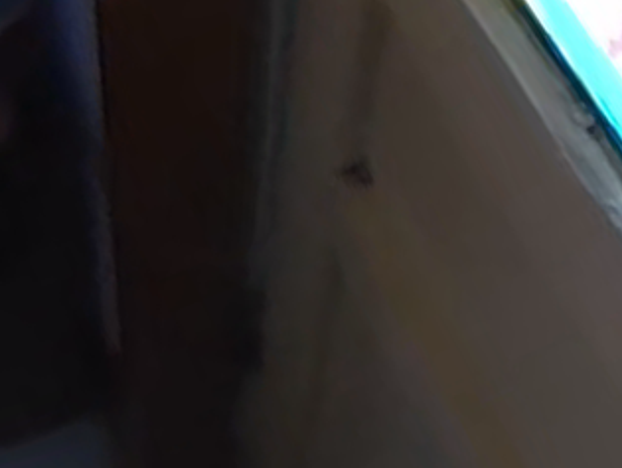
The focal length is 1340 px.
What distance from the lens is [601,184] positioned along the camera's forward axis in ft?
2.001

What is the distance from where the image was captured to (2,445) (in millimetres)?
1553

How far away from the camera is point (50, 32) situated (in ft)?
3.527

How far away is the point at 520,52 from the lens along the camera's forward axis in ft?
2.140

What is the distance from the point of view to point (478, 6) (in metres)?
0.688

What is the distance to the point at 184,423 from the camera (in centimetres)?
152.8
